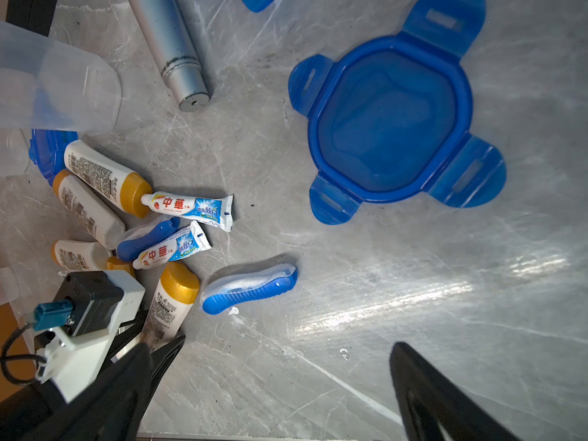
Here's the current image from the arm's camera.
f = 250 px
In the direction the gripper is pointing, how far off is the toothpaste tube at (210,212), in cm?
12.7cm

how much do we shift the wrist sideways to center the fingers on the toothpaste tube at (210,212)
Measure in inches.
2.1in to the left

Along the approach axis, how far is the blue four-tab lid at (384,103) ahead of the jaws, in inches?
3.6in

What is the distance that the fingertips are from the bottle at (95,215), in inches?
10.6in

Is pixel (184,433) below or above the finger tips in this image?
below

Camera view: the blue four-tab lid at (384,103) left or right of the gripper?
right

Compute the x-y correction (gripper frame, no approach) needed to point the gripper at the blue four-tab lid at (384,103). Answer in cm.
6.4cm to the right, then 7.8cm up

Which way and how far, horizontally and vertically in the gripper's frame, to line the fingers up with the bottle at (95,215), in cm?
19.6cm to the left, then 3.5cm down

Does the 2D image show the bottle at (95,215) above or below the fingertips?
above

